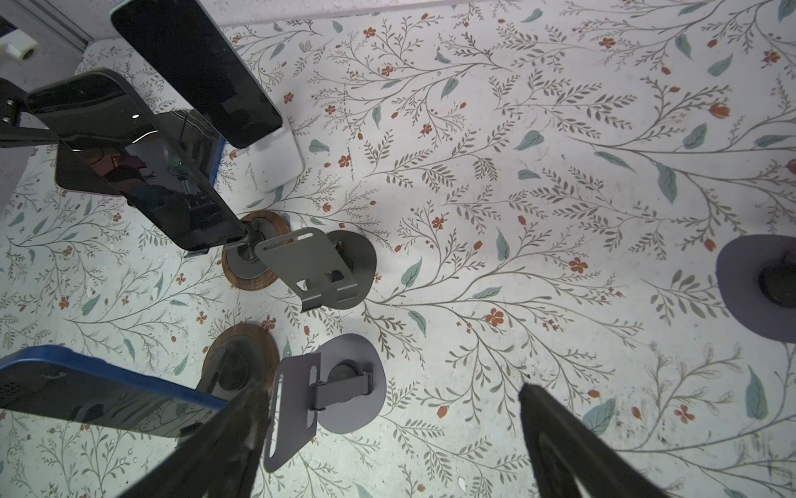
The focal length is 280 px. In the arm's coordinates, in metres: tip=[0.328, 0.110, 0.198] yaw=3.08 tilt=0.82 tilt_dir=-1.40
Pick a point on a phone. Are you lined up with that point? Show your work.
Phone: pixel (170, 30)
Going straight down, the gripper lands at: (438, 362)
Gap right in the picture ≈ -0.208 m
Gap up in the picture ≈ 0.261 m
Picture right, in the arm's axes = (cos(yaw), sin(yaw)) = (cos(3.08), sin(3.08)) = (-0.998, 0.062)
Picture up, in the arm's axes = (-sin(yaw), cos(yaw)) = (-0.062, -0.998)
Move = gap right * picture right + gap up * picture up = -0.208 * (-0.998, 0.062) + 0.261 * (-0.062, -0.998) = (0.191, -0.273) m
New position = tip + move = (0.328, 0.110) + (0.191, -0.273) = (0.519, -0.163) m
Distance to move = sqrt(0.191^2 + (-0.273)^2) = 0.333 m
Lined up (within 0.02 m)? 0.333 >= 0.02, so no
